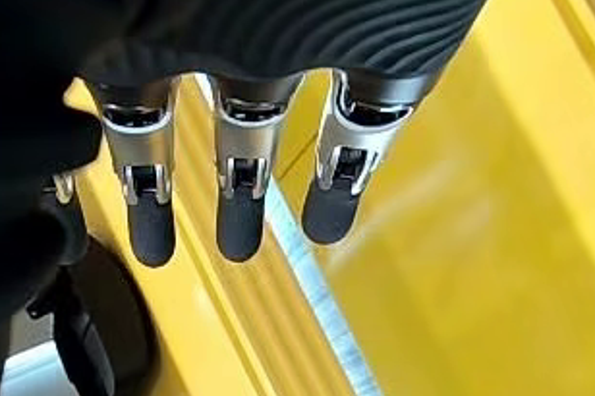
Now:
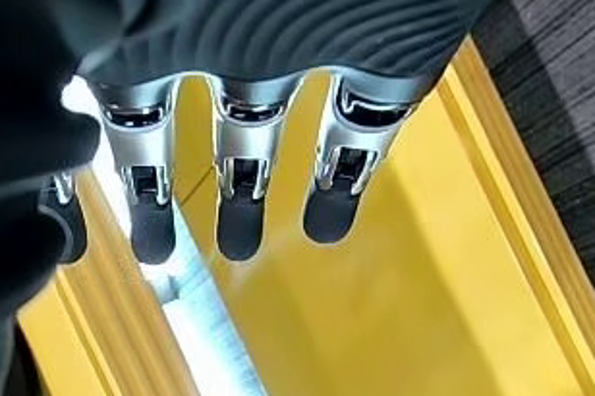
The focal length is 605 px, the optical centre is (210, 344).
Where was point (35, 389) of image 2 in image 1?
[154, 349]
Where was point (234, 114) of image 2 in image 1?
on the gripper
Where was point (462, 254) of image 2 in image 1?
out of view
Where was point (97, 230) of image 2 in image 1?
hidden
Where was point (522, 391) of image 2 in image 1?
out of view
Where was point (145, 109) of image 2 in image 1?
on the gripper
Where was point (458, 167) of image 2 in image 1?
[593, 106]
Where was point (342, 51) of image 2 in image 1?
on the gripper
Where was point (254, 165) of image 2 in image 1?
on the gripper
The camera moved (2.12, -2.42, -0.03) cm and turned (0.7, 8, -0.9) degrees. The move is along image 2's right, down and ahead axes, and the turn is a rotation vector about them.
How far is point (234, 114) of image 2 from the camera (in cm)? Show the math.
Match in image 1: it moves with the camera, so can't triangulate
Depth ≈ 14.1 cm
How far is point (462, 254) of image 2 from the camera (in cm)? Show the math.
Match in image 1: out of view, so can't triangulate
Depth ≈ 51.1 cm
